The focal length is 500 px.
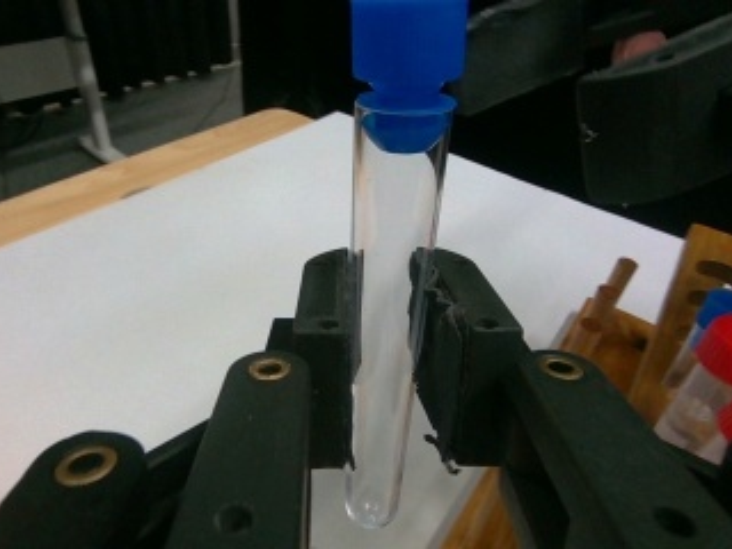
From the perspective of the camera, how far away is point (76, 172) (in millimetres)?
1591

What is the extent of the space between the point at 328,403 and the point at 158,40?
244.5 cm

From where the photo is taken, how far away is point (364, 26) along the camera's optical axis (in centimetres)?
6.0

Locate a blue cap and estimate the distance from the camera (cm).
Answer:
(408, 56), 6.1 cm

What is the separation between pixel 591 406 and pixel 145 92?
2.47m

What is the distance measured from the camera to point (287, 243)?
37.1 centimetres

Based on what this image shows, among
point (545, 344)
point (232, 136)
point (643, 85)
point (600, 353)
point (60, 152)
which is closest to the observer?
point (643, 85)

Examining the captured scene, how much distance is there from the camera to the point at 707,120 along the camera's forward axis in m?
0.09

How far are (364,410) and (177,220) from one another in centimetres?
32.8

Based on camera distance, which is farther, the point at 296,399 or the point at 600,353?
the point at 600,353

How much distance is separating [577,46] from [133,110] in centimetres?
220.9

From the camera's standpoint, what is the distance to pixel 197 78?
7.731 feet

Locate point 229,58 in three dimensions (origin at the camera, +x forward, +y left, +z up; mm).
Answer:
(2460, 687, 1087)

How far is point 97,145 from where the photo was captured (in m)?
1.64

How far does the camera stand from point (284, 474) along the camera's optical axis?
53 millimetres

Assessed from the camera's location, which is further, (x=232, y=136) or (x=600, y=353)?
(x=232, y=136)

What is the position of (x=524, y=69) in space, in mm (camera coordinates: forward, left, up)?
(153, -48, 62)

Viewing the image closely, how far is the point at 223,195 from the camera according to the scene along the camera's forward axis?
41.2 cm
